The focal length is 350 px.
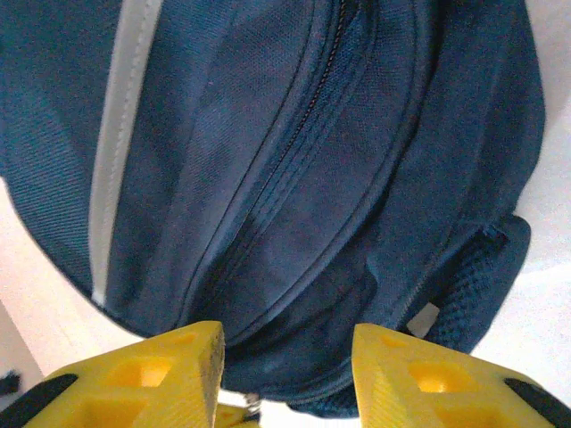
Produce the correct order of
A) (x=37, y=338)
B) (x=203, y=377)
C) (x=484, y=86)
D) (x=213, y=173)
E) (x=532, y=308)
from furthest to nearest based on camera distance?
(x=37, y=338)
(x=532, y=308)
(x=213, y=173)
(x=484, y=86)
(x=203, y=377)

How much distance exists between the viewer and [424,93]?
117 millimetres

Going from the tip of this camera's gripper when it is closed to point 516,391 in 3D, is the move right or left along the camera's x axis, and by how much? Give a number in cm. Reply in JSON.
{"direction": "right", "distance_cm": 3.9}

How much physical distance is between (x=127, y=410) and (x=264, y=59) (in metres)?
0.104

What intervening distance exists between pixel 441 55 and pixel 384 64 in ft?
0.065

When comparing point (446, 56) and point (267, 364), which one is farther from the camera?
point (267, 364)

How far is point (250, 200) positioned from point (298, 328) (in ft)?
0.230

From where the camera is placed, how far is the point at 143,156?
0.154 m

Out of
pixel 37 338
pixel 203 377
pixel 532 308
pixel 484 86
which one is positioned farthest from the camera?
pixel 37 338

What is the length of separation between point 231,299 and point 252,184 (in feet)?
0.203

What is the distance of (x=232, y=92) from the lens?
0.402ft

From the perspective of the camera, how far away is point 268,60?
115 mm

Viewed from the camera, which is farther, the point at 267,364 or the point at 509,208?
the point at 267,364

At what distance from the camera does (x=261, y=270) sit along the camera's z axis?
15.0cm

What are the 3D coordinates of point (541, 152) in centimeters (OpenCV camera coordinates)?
(10.8, -2.5, 14.5)

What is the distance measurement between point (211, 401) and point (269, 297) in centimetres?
7.0

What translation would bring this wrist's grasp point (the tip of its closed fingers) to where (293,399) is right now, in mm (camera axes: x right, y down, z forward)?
(3, 54, 69)

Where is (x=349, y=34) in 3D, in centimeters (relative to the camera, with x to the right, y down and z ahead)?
(2.1, -5.7, 11.2)

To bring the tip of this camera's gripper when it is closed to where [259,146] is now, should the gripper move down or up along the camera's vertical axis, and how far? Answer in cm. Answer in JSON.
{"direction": "up", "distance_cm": 5.7}

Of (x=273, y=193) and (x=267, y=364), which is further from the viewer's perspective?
(x=267, y=364)

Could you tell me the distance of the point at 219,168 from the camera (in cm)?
13.4

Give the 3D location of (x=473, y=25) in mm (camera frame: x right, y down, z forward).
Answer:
(61, -60, 111)

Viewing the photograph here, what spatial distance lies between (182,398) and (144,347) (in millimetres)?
19

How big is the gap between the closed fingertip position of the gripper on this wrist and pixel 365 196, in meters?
0.058

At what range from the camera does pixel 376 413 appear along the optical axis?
0.240 ft

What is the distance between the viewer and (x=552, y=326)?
0.538 feet

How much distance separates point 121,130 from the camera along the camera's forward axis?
152mm
